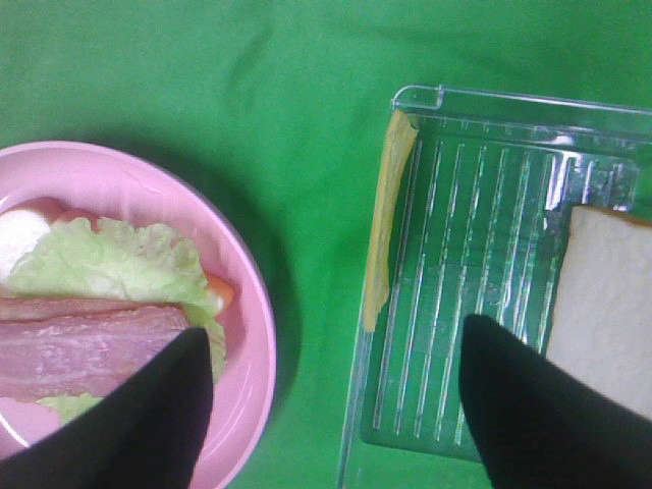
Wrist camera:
The point at (227,356) sits 28.3 cm from the camera.
The point at (25,324) lies at roughly 26.2 cm from the camera.
The distance separating the point at (25,324) and the point at (209,66) is roughly 16.3 cm.
The depth of the point at (215,375) is 25.9 cm.
